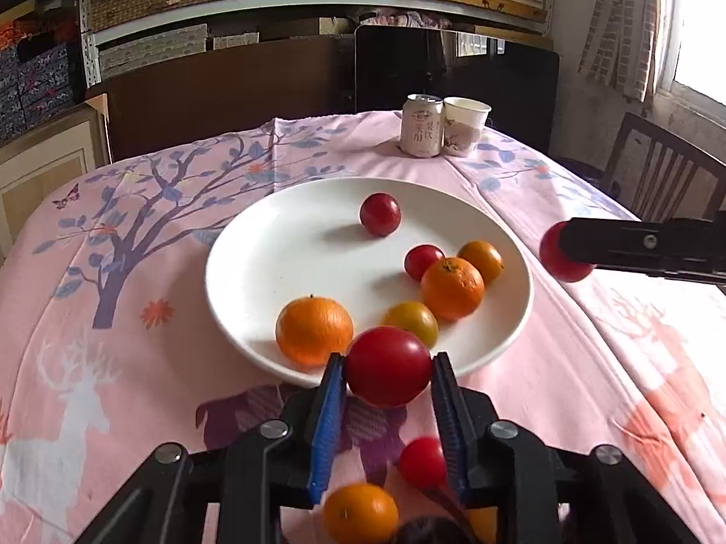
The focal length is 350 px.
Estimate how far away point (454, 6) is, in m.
1.086
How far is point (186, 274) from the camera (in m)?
0.285
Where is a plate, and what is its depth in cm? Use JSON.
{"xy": [255, 267], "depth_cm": 28.1}
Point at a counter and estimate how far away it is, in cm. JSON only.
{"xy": [593, 336], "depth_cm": 25.7}
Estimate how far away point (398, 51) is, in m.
1.030
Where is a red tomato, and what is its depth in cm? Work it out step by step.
Pixel: (388, 367)
Edge pixels: (346, 367), (431, 367)
Span in pixels = 431 − 346 = 85 px
Physical span ≈ 2.9 cm
Depth = focal length × physical span ÷ span in pixels = 350 × 2.9 ÷ 85 = 11.9 cm
